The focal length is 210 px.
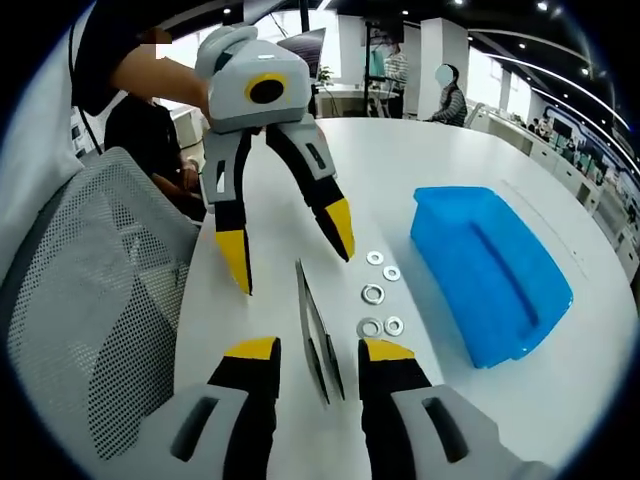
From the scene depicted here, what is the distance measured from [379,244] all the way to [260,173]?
23.1cm

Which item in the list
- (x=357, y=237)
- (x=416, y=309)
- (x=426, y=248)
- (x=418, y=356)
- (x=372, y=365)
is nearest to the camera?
(x=372, y=365)

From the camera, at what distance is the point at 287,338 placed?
140mm

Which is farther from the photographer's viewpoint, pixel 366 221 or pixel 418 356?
pixel 366 221

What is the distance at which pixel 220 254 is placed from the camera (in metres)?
0.20

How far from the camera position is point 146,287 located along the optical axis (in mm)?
160

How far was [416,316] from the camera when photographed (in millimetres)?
146

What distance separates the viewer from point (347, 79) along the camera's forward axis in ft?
10.46

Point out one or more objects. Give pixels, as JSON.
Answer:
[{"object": "mesh chair", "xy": [89, 291]}]

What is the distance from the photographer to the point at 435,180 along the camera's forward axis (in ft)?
0.98

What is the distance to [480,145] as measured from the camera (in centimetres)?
49.6

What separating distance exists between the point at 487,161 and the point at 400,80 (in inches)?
65.11

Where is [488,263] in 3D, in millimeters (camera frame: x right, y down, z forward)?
(177, 20, 172)

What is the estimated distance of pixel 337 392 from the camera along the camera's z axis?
4.36 inches

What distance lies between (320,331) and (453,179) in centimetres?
33.2

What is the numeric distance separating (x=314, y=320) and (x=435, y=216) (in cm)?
12.5

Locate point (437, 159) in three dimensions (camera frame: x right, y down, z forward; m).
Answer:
(0.240, -0.176, 0.365)
